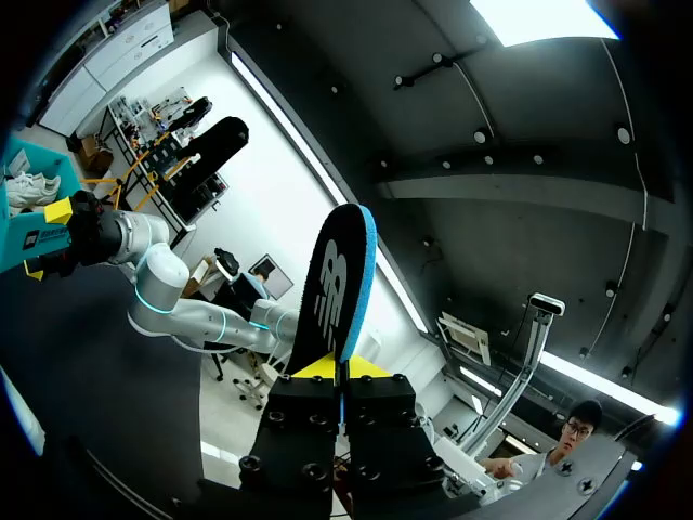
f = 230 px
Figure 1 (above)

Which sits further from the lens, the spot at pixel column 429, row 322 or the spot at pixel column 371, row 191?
spot at pixel column 429, row 322
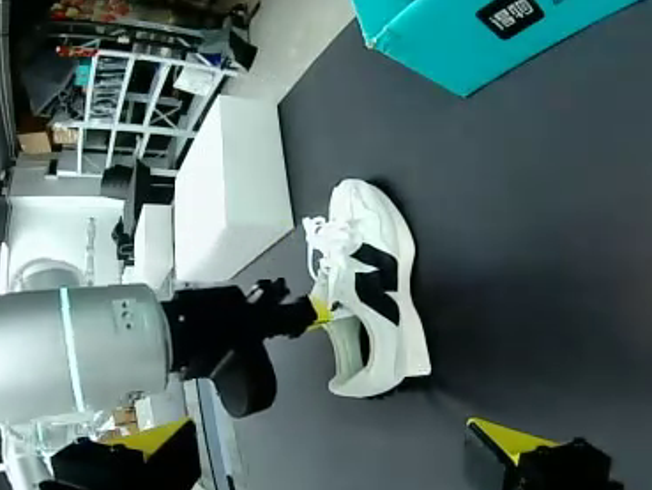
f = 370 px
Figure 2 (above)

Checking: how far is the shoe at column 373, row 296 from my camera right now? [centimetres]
43
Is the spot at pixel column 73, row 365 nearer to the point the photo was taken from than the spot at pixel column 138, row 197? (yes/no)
yes
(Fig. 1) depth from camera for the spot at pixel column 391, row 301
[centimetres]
418
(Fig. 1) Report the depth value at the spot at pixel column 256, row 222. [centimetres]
293
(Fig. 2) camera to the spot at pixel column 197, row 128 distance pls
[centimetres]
416
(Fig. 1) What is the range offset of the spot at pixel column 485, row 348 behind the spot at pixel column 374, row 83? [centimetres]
75
